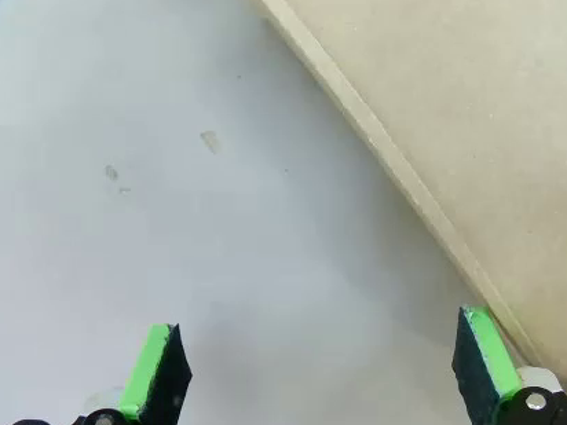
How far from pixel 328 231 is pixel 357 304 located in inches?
1.49

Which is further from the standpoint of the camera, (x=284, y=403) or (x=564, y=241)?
(x=284, y=403)

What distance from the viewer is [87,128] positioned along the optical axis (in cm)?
26.8

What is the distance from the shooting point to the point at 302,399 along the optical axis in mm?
238

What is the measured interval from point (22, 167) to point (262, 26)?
0.547ft

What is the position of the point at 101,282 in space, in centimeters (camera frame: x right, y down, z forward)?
(-10.0, 4.0, 26.1)

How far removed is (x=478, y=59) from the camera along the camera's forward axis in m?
0.110

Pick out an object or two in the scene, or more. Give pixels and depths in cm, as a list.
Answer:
- pale table (114,183): 26.3 cm

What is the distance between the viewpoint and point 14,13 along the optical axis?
0.287 metres

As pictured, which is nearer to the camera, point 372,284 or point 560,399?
point 560,399

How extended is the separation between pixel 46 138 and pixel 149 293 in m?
0.114

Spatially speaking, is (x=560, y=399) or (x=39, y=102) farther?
(x=39, y=102)

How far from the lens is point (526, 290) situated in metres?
0.123

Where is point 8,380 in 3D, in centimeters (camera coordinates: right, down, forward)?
(-17.2, 10.9, 27.2)

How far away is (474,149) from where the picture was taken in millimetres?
119

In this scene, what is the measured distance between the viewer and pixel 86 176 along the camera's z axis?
10.50 inches

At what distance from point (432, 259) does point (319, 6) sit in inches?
5.52

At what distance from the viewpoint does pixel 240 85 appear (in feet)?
0.829
